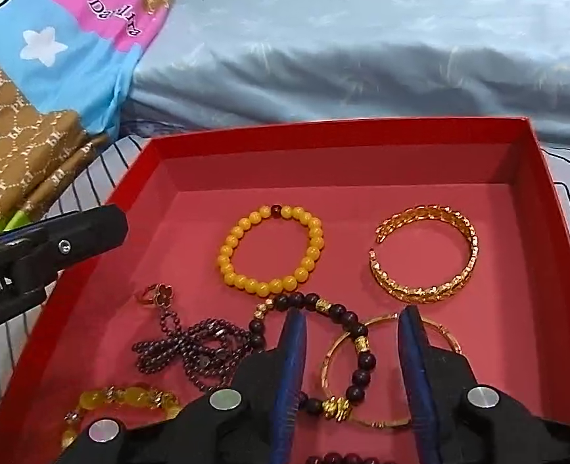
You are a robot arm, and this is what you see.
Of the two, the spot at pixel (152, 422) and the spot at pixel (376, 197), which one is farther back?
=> Looks like the spot at pixel (376, 197).
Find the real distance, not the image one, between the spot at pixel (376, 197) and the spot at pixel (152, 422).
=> Just about 17.6 centimetres.
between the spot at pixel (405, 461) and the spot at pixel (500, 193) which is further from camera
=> The spot at pixel (500, 193), by depth.
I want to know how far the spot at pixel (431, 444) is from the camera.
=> I'd say 6.8 centimetres.
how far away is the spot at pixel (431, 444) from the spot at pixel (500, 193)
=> That's roughly 18.5 centimetres.
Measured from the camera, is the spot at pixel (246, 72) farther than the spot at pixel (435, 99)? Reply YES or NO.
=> YES
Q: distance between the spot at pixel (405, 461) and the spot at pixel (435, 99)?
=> approx 28.7 centimetres
